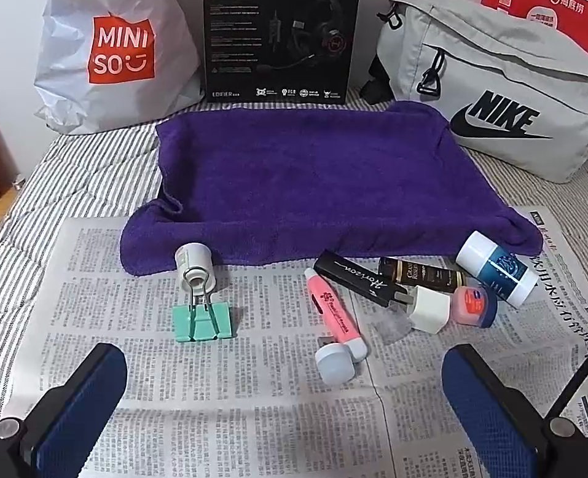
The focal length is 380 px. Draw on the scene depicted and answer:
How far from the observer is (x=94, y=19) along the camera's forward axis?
353mm

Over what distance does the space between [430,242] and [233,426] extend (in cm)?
22.6

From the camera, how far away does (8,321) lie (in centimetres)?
25.3

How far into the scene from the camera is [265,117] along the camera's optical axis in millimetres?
441

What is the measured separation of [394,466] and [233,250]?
0.670 ft

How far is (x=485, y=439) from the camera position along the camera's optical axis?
0.251ft

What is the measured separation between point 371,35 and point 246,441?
1.946 ft

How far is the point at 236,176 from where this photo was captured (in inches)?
15.55

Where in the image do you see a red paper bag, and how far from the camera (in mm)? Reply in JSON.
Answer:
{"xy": [547, 6], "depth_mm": 415}

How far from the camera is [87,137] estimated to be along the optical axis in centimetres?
46.0

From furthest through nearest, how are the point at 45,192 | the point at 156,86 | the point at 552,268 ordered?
1. the point at 156,86
2. the point at 45,192
3. the point at 552,268

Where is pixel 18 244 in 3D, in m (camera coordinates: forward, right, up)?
(0.316, -0.285, -0.005)

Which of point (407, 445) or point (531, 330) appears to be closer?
point (407, 445)

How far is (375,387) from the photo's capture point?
240 mm

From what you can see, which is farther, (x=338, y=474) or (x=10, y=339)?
(x=10, y=339)

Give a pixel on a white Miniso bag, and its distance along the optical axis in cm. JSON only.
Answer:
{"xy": [107, 27], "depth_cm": 36.0}

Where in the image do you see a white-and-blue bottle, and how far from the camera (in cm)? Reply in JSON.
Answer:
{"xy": [497, 268], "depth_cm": 29.0}

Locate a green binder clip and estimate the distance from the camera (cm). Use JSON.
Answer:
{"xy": [204, 321], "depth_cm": 26.3}

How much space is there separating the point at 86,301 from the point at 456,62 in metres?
0.497

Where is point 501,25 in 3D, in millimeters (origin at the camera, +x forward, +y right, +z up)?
(397, 283, 289)

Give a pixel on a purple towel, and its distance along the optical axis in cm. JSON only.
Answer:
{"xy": [322, 175], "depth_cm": 40.5}

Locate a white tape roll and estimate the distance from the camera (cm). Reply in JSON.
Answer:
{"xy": [195, 264], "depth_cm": 27.9}

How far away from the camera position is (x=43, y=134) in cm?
61.7
